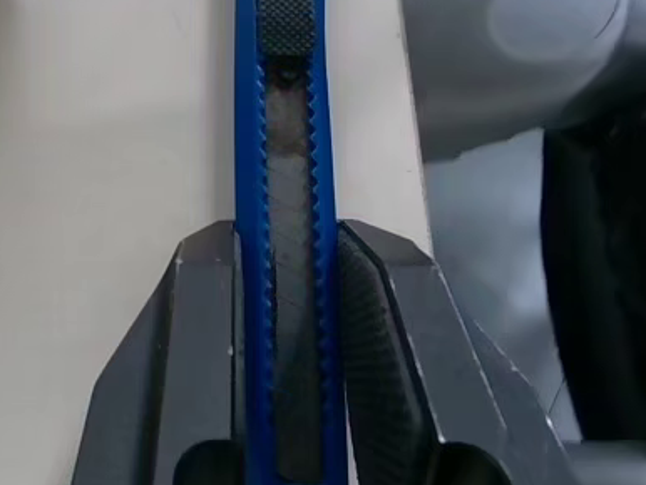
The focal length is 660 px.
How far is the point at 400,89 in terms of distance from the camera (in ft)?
0.41

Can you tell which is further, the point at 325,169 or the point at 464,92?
the point at 464,92

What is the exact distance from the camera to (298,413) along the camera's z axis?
9.1 cm

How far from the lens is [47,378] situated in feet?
0.33

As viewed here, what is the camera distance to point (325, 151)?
0.10 m

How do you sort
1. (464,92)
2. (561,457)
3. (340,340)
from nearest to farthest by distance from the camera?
(561,457) → (340,340) → (464,92)

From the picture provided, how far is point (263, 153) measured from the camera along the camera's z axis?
3.98 inches

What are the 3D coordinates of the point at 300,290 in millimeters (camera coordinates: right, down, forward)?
(-3, 7, 95)

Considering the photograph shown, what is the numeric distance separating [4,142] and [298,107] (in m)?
0.05

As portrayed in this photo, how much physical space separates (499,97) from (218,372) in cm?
26.8

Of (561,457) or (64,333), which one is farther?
(64,333)

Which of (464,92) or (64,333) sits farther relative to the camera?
(464,92)

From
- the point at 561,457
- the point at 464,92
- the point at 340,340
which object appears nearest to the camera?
the point at 561,457

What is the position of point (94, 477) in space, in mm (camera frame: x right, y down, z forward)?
(-20, 21, 58)

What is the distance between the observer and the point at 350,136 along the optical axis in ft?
0.40

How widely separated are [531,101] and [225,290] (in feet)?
0.86

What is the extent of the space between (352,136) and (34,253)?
59mm

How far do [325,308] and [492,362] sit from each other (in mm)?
30

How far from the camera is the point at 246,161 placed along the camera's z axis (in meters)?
0.10

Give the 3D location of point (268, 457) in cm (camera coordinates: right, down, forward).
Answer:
(-0.7, 2.8, 8.9)

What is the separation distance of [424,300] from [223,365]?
2.3 cm

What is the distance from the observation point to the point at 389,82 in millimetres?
126

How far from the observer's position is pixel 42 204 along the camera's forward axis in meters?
0.10
